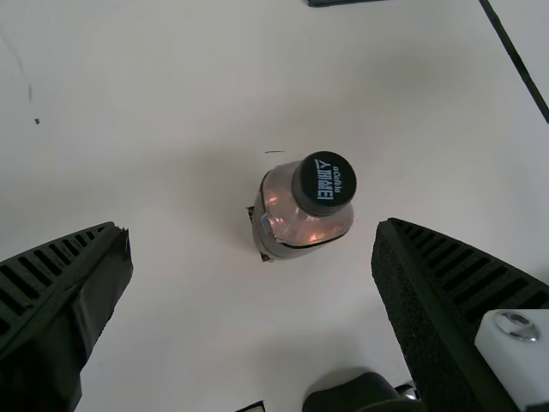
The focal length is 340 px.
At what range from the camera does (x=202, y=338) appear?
1.059 feet

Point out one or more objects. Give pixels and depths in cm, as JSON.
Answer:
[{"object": "bottle", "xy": [300, 219], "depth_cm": 22.6}]

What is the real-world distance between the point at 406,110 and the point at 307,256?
244 mm

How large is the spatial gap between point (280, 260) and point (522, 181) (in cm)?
35.4

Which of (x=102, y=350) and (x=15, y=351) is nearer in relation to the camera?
(x=15, y=351)

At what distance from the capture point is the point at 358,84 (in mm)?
444

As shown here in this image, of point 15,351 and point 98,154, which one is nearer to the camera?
point 15,351

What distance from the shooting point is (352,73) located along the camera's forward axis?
449 mm

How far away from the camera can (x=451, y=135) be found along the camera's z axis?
449 millimetres

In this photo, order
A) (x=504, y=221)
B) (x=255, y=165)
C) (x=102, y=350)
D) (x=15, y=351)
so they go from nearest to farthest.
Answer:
(x=15, y=351) < (x=102, y=350) < (x=255, y=165) < (x=504, y=221)

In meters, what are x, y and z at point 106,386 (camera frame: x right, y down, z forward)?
(-0.150, 0.167, 0.297)

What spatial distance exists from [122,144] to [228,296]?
7.87 inches

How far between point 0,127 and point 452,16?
625 mm

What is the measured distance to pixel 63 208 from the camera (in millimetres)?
334

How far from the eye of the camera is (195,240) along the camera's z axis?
0.348 meters

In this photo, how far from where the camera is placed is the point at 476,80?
1.595ft

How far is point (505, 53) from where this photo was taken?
51.4cm

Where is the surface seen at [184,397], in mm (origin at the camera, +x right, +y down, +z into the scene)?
(-83, 181, 305)
